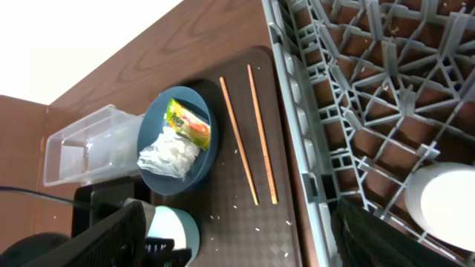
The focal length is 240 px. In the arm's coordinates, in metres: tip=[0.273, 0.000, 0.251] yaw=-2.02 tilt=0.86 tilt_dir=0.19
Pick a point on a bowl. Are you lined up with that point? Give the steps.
Bowl: at (174, 230)
Where the gripper would land if lowered vertically: (351, 198)
Offset right in the picture: about -0.285 m
Offset up in the picture: about -0.062 m
Picture right, in the arm's axes = (cos(yaw), sin(yaw)) = (cos(-2.02), sin(-2.02)) = (-0.434, -0.901)
Picture up, in the arm's axes = (-sin(yaw), cos(yaw)) = (0.901, -0.434)
Move = offset right * picture right + offset up * picture up = -0.285 * (-0.434, -0.901) + (-0.062) * (0.901, -0.434) = (0.068, 0.284) m
Target = tip + move = (0.273, 0.000) + (0.068, 0.284) = (0.341, 0.284) m
Distance to move = sqrt(0.068^2 + 0.284^2) = 0.292 m
Lined up (within 0.02 m)? 0.292 >= 0.02, so no
